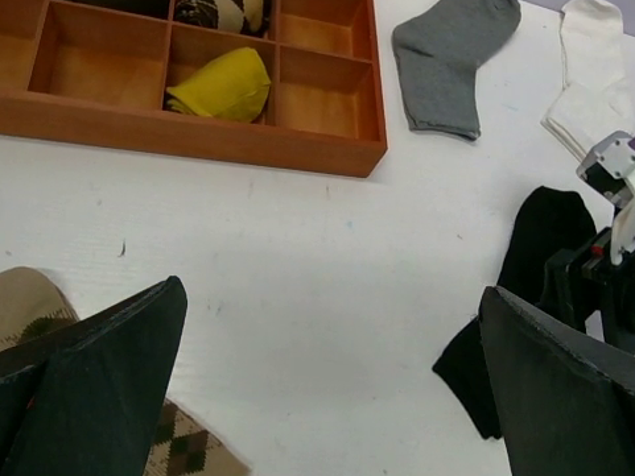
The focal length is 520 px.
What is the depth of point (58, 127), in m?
0.36
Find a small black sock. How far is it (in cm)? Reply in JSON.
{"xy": [555, 223], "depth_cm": 50.2}
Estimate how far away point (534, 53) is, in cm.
60.5
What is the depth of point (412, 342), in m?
0.41
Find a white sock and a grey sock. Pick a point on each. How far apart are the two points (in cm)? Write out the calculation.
White sock: at (593, 108), depth ≈ 59.3 cm
Grey sock: at (442, 45), depth ≈ 54.6 cm
Gap across the image ≈ 19.1 cm
Depth gap = 59.3 - 54.6 = 4.7 cm
Total distance = √(gap across the image² + depth gap²) = √(19.1² + 4.7²) = 19.7 cm
